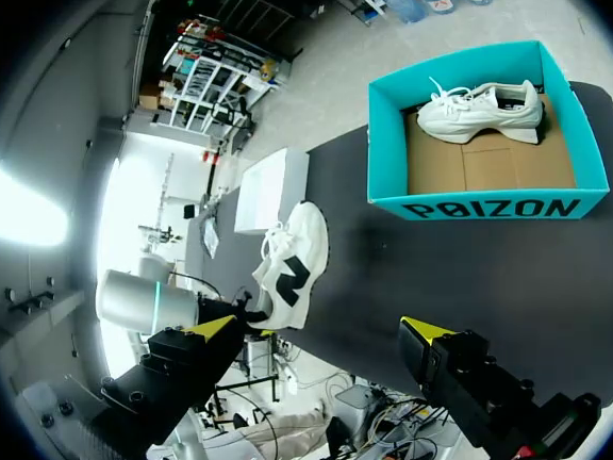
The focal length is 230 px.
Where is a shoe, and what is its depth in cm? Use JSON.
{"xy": [295, 248], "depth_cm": 45.5}
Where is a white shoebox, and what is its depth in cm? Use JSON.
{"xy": [274, 184], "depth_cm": 92.8}
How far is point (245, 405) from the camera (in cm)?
260.0
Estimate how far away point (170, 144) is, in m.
3.781
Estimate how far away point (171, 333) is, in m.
0.072
